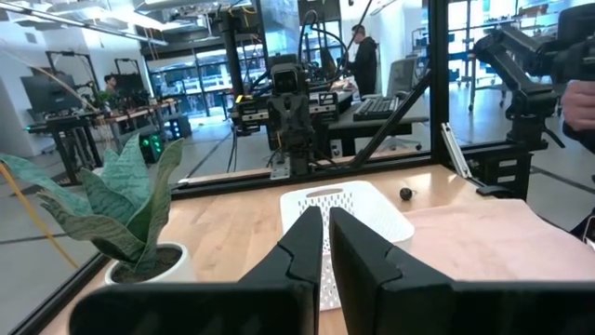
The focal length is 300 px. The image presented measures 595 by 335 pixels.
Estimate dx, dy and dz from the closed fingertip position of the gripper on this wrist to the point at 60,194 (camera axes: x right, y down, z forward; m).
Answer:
(-0.269, 0.008, 0.212)

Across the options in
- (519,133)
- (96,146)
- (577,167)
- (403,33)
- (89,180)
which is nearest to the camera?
(89,180)

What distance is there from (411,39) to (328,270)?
4628 millimetres

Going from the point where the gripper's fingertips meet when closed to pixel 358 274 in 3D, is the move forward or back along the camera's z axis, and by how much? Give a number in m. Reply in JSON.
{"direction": "back", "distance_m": 0.038}

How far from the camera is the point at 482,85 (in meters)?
4.125

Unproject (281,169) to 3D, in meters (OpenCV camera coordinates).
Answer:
(-0.051, 0.000, 0.825)

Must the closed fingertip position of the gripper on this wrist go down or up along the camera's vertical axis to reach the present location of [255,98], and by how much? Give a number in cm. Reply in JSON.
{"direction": "up", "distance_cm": 15.2}

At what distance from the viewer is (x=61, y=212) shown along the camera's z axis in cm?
27.6

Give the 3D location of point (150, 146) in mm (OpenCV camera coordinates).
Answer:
(-2130, -333, 4259)

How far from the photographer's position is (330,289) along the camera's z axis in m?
0.350

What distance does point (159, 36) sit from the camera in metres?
4.714

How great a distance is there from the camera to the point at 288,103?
531 millimetres

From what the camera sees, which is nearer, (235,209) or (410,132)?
(235,209)

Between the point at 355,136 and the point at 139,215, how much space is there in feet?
2.886

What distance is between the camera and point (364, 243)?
77mm

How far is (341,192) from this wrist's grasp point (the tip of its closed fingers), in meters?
0.406

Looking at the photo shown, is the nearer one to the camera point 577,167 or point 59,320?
point 59,320

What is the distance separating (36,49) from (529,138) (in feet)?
17.836

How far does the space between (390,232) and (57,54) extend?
17.045ft

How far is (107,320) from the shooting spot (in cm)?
3.6

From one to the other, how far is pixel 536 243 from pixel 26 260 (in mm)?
3111

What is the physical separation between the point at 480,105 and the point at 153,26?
4968 mm

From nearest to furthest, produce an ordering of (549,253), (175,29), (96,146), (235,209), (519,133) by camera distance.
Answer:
1. (549,253)
2. (235,209)
3. (519,133)
4. (96,146)
5. (175,29)

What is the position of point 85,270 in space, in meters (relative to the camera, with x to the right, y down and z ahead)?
(-0.352, 0.164, 0.487)

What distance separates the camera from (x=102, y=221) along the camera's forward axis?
0.972ft

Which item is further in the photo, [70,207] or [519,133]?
[519,133]

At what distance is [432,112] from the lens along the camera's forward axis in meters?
0.749
